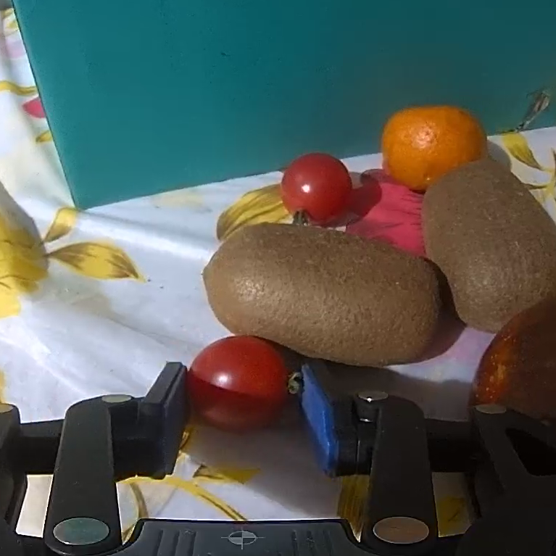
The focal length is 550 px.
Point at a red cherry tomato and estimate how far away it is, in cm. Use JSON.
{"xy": [236, 384], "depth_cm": 13.7}
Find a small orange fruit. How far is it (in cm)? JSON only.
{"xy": [425, 142], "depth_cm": 19.8}
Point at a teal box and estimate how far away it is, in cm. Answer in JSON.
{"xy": [224, 14], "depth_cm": 17.3}
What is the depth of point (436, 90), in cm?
21.7
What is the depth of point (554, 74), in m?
0.226
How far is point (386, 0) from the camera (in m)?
0.180
